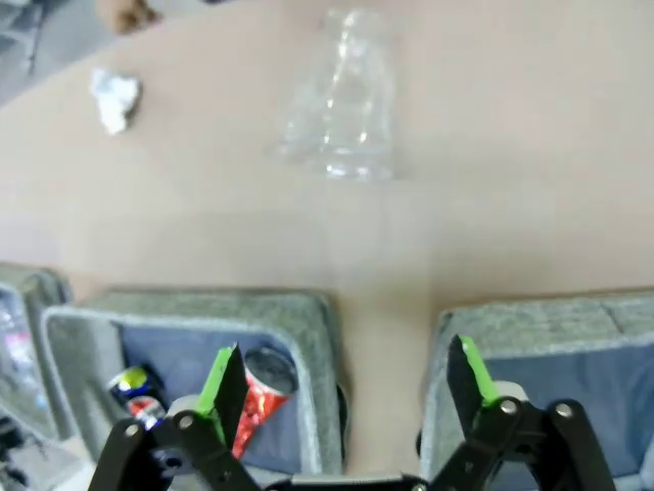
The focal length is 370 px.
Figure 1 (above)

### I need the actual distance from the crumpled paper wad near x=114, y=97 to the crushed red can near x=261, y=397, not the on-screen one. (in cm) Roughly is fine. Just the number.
32

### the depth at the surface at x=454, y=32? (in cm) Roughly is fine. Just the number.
25

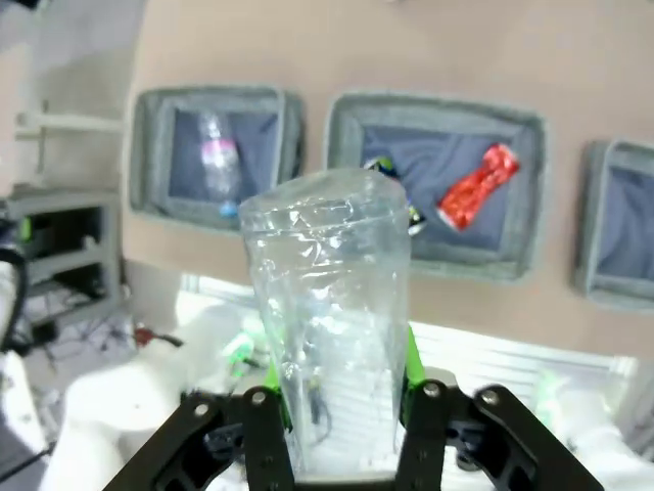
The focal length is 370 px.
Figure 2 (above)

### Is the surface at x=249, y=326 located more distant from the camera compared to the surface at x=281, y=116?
yes

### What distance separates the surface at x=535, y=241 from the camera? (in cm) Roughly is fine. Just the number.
42

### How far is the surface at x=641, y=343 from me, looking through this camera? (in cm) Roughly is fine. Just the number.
45

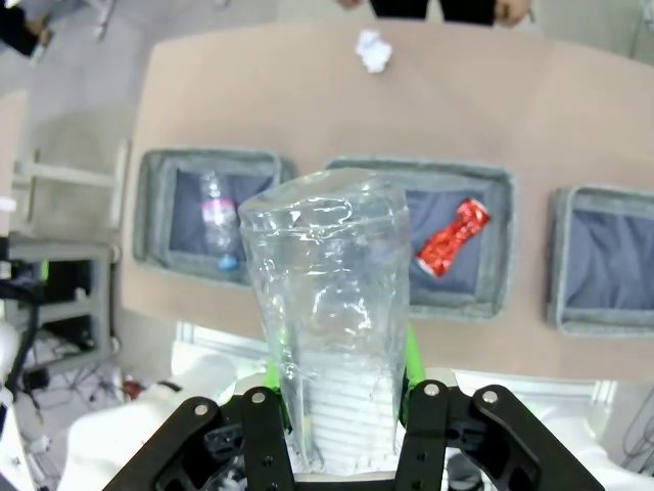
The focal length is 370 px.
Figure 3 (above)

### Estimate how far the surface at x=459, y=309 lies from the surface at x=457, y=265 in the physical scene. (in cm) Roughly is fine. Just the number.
8

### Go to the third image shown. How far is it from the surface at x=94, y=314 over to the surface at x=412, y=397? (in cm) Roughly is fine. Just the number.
201

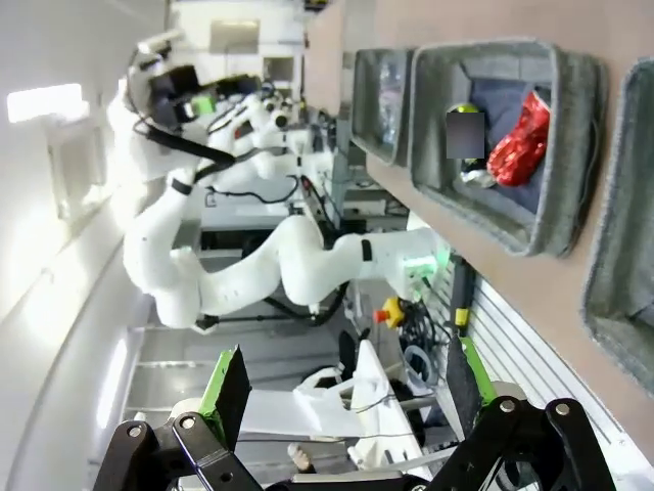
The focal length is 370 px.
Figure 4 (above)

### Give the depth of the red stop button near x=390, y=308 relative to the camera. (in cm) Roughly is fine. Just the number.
112

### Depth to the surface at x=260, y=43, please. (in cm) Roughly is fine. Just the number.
481

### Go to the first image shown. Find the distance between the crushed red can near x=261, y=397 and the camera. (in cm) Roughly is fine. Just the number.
28

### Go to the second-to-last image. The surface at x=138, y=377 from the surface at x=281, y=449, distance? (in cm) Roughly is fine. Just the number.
215

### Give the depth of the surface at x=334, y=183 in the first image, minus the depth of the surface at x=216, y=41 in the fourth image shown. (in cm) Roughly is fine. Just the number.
-438

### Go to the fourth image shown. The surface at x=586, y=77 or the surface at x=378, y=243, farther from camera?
surface at x=378, y=243

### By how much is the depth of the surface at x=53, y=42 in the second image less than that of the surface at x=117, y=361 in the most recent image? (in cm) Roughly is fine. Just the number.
105

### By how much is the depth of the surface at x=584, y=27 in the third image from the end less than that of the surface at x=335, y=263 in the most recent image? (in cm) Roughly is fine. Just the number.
49

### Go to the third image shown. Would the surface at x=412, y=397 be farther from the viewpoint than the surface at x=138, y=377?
no

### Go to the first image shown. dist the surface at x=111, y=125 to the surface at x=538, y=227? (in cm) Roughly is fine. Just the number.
41

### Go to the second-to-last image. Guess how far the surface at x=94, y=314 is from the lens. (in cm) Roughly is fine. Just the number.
167

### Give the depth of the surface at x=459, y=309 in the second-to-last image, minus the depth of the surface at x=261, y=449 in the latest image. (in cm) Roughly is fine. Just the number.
-217

